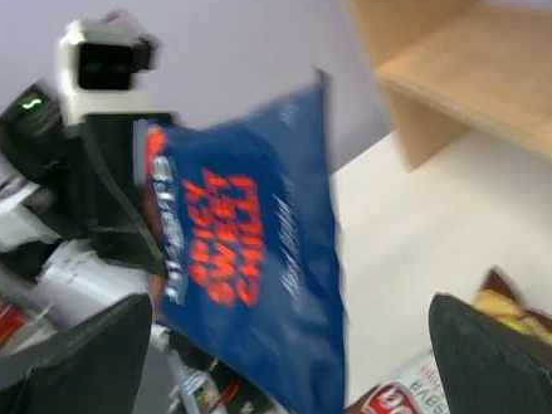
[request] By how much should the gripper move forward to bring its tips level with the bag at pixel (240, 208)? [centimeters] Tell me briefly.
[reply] 6.5 centimetres or so.
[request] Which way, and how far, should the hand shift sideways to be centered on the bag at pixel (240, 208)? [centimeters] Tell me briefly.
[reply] Probably 2.1 centimetres to the left.
